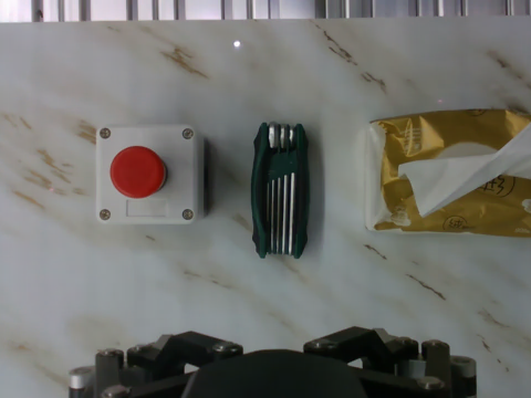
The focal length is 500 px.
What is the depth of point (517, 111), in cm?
42.4
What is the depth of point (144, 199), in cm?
34.9
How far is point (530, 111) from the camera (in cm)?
42.5
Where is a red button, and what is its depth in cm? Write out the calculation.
Pixel: (137, 171)
Edges: (111, 171), (165, 171)
Size in pixels = 165 - 111 = 54 px
Actual size ≈ 3.4 cm
Distance from the camera = focal length × actual size / size in pixels = 500 × 3.4 / 54 = 31.5 cm
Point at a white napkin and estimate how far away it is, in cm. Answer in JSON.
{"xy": [445, 177], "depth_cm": 34.9}
